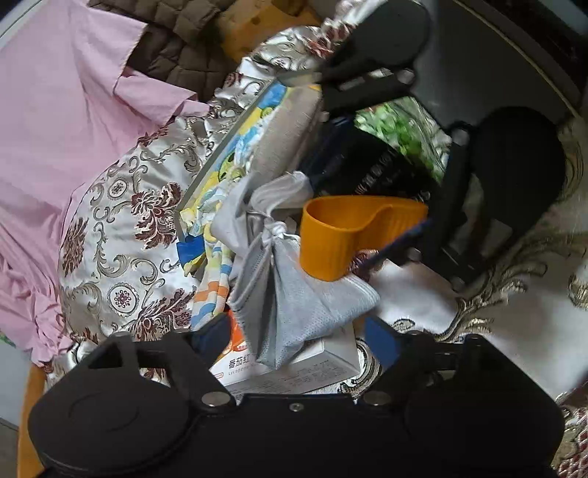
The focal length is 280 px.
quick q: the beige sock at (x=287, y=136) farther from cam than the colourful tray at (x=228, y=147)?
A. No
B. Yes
A
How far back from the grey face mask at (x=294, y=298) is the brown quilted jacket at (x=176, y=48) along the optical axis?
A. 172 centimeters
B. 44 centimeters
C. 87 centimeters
B
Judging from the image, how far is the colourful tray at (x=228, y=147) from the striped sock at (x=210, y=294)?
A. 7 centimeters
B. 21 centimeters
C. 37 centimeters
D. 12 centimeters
C
